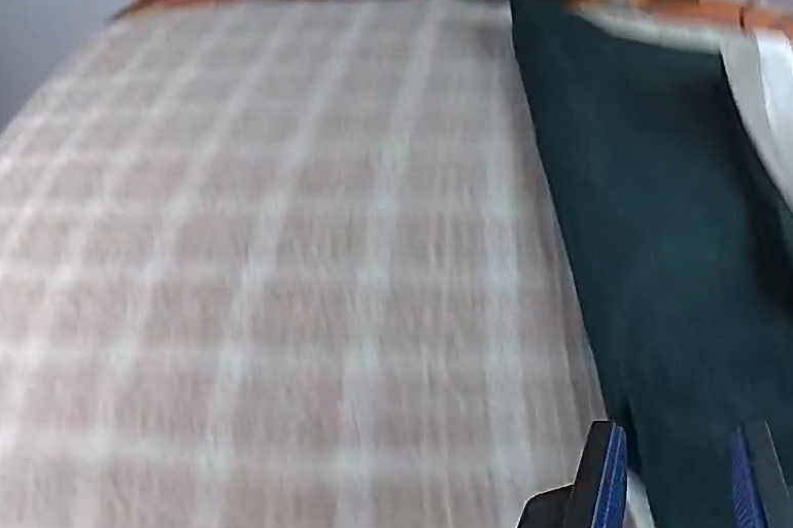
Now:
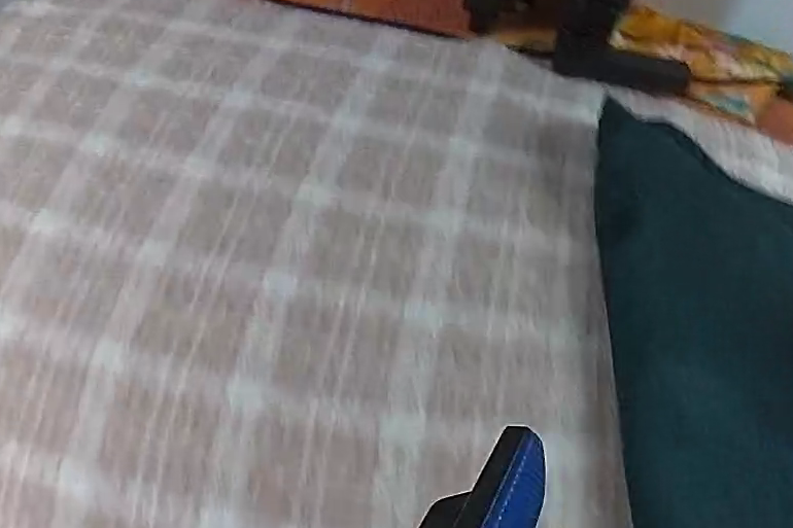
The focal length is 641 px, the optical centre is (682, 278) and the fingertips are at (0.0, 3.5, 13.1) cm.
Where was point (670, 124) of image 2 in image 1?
[563, 5]
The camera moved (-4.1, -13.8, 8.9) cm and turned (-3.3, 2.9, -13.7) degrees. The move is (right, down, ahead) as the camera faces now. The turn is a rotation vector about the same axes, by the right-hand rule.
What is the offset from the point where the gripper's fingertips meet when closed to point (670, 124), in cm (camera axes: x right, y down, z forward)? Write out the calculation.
Same point in image 1: (563, 5)
Lens distortion: too large to triangulate
Depth ≈ 25.8 cm
Right of the camera = (x − centre x) × depth ÷ focal length = (670 − 682) × 25.8 ÷ 641 = -0.5 cm
Down from the camera = (y − centre y) × depth ÷ focal length = (124 − 278) × 25.8 ÷ 641 = -6.2 cm
From the fingertips = (right, down, depth) − fingertips = (-0.5, -6.2, 25.8) − (0.0, 3.5, 13.1) = (-0.5, -9.7, 12.7) cm
Between the fingers? no
